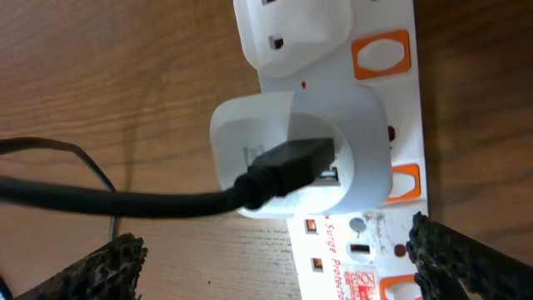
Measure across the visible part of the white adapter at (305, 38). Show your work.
Actual size ~ 4.5 cm
Edges: (241, 38), (347, 38)
Size in the image = 347 - 241 = 106 px
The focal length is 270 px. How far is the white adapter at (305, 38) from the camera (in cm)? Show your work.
Depth = focal length * actual size / size in the image = 270 * 4.5 / 106 = 11.5 cm
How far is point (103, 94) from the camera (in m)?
0.208
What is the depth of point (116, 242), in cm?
8.3
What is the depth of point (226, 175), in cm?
11.1
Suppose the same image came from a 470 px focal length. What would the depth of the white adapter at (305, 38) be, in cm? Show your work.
Depth = focal length * actual size / size in the image = 470 * 4.5 / 106 = 20.0 cm
